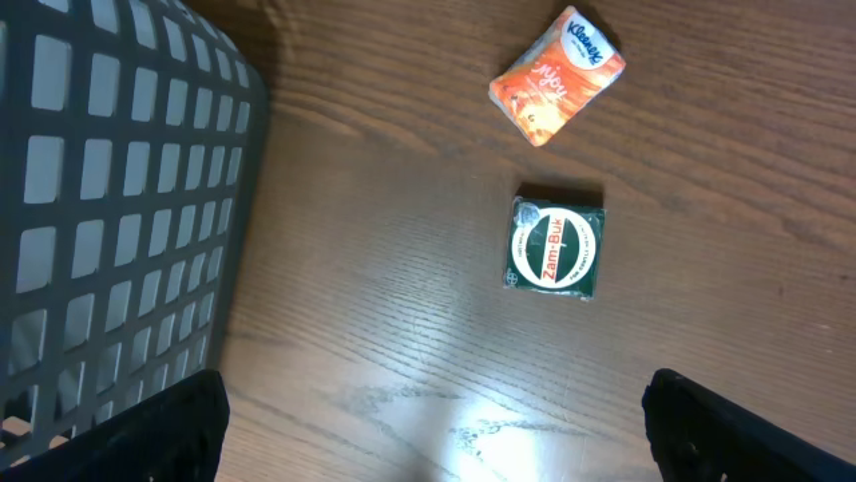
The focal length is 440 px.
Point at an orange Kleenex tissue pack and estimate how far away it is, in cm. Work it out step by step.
Pixel: (569, 66)
Edges: (512, 121), (601, 33)
Apparent size = sqrt((601 - 512)^2 + (121 - 33)^2) = 125 px
Physical size: about 7.5 cm
Distance = focal length * physical size / apparent size = 440 * 7.5 / 125 = 26.4 cm
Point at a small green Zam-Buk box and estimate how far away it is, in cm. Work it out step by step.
Pixel: (557, 232)
Edges: (508, 241), (598, 255)
Apparent size = sqrt((598 - 508)^2 + (255 - 241)^2) = 91 px
Physical size: about 6.1 cm
Distance = focal length * physical size / apparent size = 440 * 6.1 / 91 = 29.5 cm
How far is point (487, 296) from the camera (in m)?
0.33
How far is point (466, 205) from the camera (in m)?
0.33
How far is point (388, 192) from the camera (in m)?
0.34
